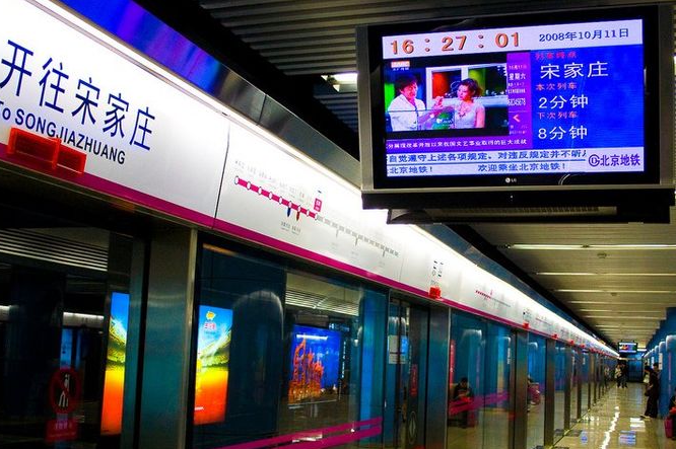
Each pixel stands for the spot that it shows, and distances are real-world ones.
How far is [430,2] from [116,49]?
1282 millimetres

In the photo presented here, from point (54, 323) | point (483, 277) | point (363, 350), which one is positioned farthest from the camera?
point (483, 277)

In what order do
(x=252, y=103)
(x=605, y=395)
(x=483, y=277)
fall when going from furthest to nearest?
(x=605, y=395) > (x=483, y=277) > (x=252, y=103)

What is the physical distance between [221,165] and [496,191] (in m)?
1.17

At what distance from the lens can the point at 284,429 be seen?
4.62m

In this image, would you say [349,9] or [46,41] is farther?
[349,9]

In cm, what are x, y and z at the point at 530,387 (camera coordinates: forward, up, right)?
(1458, -284, 334)

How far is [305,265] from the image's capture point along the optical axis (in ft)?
15.8

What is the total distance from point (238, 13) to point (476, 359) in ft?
23.9

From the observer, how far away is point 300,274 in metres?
4.82

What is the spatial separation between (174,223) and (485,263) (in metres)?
6.53

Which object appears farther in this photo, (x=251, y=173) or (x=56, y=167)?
(x=251, y=173)

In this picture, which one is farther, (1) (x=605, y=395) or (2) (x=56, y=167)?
(1) (x=605, y=395)

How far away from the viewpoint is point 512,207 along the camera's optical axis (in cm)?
330

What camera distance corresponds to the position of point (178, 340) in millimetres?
3500

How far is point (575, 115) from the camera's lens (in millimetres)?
3245

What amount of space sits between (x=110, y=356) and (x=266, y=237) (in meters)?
1.07

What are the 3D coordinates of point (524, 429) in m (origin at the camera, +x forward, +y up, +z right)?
(13.40, -3.27, 2.97)

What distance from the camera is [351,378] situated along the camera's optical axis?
570 centimetres

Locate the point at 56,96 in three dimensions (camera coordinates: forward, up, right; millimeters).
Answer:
(2559, 389, -858)

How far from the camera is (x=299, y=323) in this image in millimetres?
4866

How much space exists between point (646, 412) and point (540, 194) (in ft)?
87.9

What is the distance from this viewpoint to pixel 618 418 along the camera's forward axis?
2697 cm
